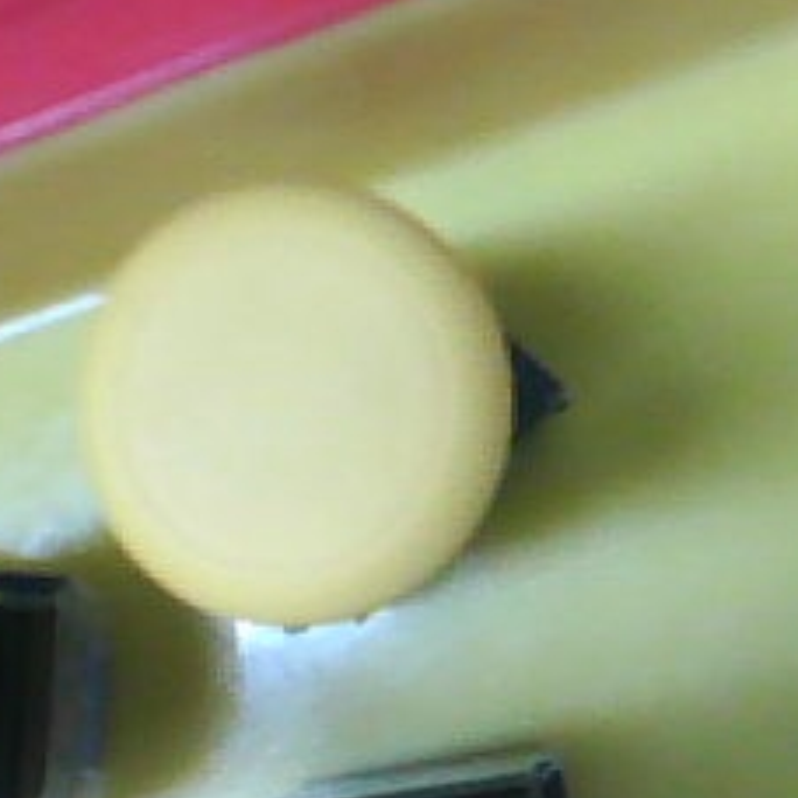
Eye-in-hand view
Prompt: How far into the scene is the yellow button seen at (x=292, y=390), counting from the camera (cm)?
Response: 15.4 cm.

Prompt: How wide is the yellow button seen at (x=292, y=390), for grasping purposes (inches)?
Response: 1.5 in.

